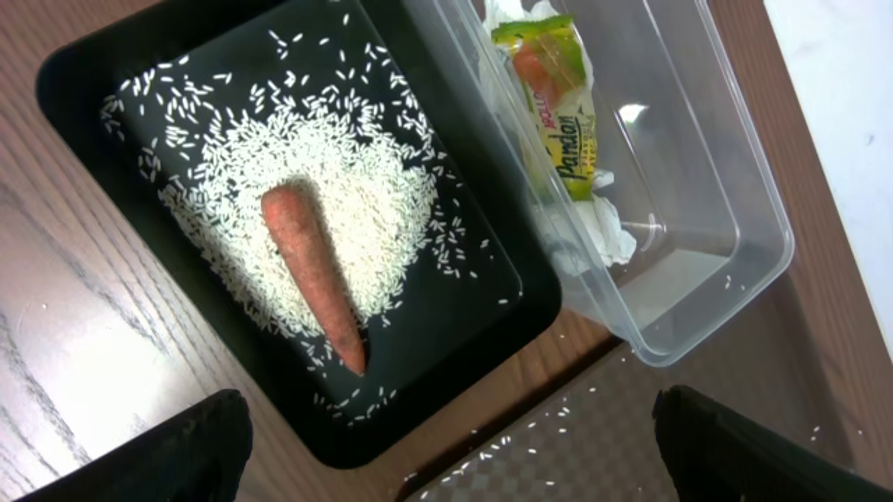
The estimated depth of the yellow-green wrapper located at <567, 113> from the camera is 29 centimeters.
The longest side of the orange stick located at <314, 272> is approximately 12 centimeters.
The distance of the yellow-green wrapper located at <567, 113> from the black tray located at <84, 84> is about 27 centimeters.
